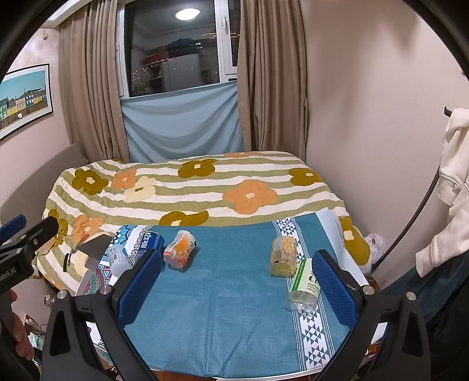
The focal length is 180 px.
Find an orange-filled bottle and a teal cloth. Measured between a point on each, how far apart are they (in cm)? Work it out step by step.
Orange-filled bottle: pixel (176, 254), depth ≈ 37.9 cm
Teal cloth: pixel (219, 318), depth ≈ 30.3 cm
Gap in the image plane ≈ 15.0 cm
Depth gap = 37.9 - 30.3 = 7.6 cm
Total distance = √(gap in the image plane² + depth gap²) = √(15.0² + 7.6²) = 16.8 cm
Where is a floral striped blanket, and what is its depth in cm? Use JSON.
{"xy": [243, 188], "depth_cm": 99.3}
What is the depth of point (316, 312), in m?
0.290
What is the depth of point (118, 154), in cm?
140.6
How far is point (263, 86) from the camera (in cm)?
118.7
